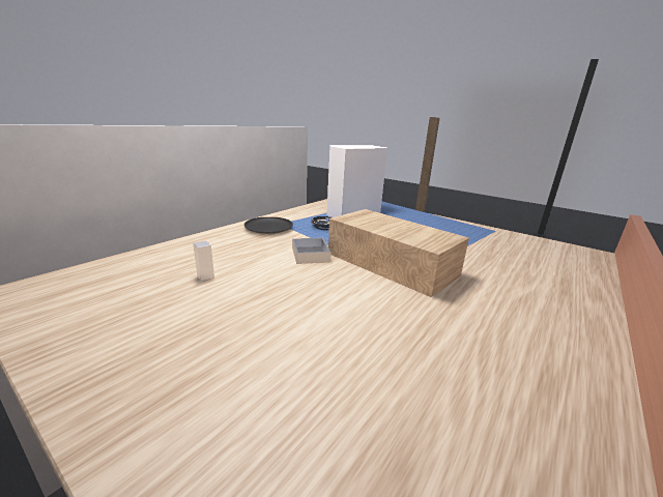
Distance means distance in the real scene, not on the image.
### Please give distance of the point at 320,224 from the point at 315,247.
approx. 0.131 m

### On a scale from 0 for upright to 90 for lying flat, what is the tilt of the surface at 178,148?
approx. 0°

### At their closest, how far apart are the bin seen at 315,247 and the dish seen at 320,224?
approx. 0.111 m

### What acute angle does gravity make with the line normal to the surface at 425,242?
approx. 0°

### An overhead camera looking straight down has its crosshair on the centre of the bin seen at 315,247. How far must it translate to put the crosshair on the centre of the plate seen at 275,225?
approx. 0.208 m

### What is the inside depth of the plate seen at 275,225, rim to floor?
approx. 0.011 m

